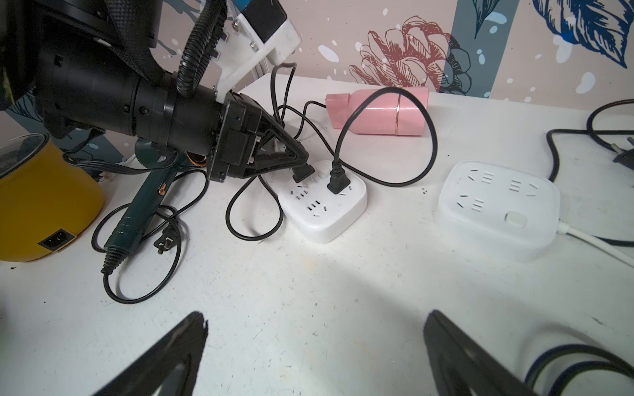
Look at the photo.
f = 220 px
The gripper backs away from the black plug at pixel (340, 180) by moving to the left.
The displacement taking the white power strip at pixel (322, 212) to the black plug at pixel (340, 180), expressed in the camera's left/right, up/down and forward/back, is 22 millimetres right, 35 millimetres up and 9 millimetres forward.
